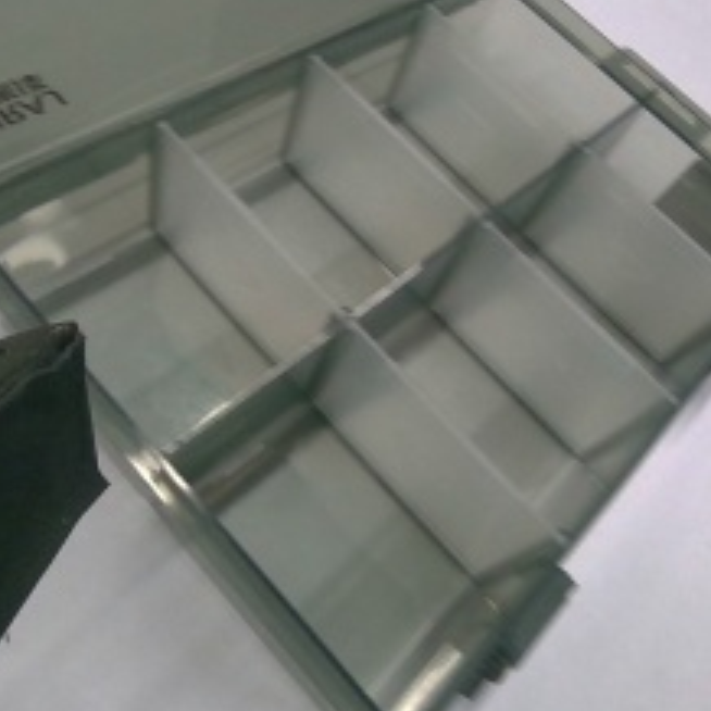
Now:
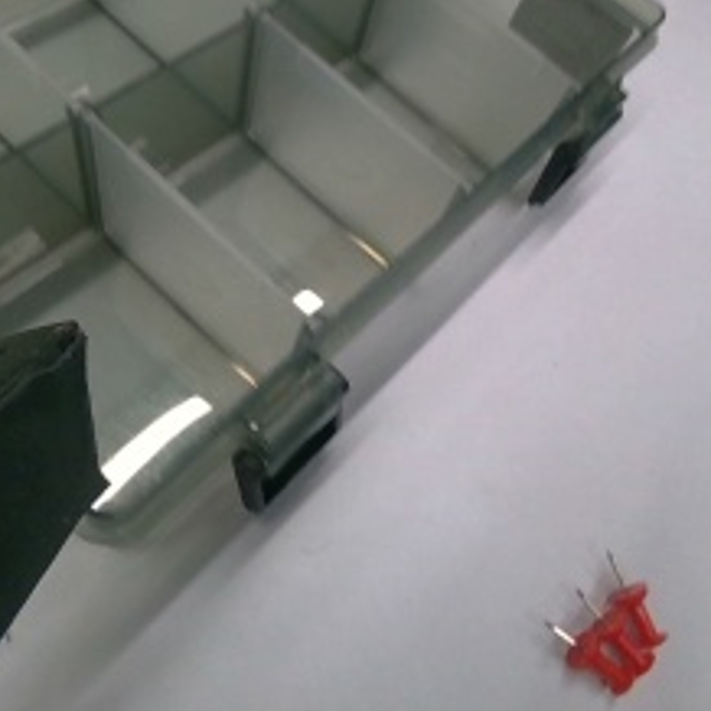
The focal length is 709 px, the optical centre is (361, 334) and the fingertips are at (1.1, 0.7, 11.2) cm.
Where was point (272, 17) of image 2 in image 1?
[493, 225]
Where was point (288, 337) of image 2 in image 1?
[519, 539]
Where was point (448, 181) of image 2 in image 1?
[652, 389]
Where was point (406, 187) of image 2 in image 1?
[592, 378]
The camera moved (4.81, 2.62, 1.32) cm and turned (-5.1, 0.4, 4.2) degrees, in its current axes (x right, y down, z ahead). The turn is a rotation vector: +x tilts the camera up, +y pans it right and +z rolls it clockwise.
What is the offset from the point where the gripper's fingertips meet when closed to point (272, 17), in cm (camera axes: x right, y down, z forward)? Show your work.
Match in image 1: (493, 225)
Lens distortion: small
Corrected for the turn = (493, 225) rotated by (5.1, -0.4, -4.2) degrees = (479, 150)
Parallax in x = 479 - 272 = 207 px
Pixels from centre = 479 - 361 = 118 px
Depth = (focal length * move right - pixels from centre * move ahead) / parallax = (709 * 4.81 - 118 * 1.32) / 207 = (3410.29 - 155.76) / 207 = 3254.53 / 207 = 15.7 cm
Right of the camera = (x - centre x) * depth / focal length = (272 - 361) * 15.7 / 709 = -2.0 cm
Down from the camera = (y - centre y) * depth / focal length = (17 - 334) * 15.7 / 709 = -7.0 cm
From the fingertips = (right, down, depth) - fingertips = (-2.0, -7.0, 15.7) - (1.1, 0.7, 11.2) = (-3.1, -7.7, 4.5) cm
Would the fingertips close on that exact spot? no
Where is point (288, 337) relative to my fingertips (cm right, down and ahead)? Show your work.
Match in image 1: (519, 539)
Lens distortion: small
Corrected for the turn = (519, 539) rotated by (5.1, -0.4, -4.2) degrees = (523, 460)
Parallax in x = 523 - 288 = 235 px
Pixels from centre = 523 - 361 = 162 px
Depth = (focal length * move right - pixels from centre * move ahead) / parallax = (709 * 4.81 - 162 * 1.32) / 235 = (3410.29 - 213.84) / 235 = 3196.45 / 235 = 13.6 cm
Right of the camera = (x - centre x) * depth / focal length = (288 - 361) * 13.6 / 709 = -1.4 cm
Down from the camera = (y - centre y) * depth / focal length = (337 - 334) * 13.6 / 709 = 0.1 cm
From the fingertips = (right, down, depth) - fingertips = (-1.4, 0.1, 13.6) - (1.1, 0.7, 11.2) = (-2.5, -0.6, 2.4) cm
Would the fingertips close on that exact spot? no
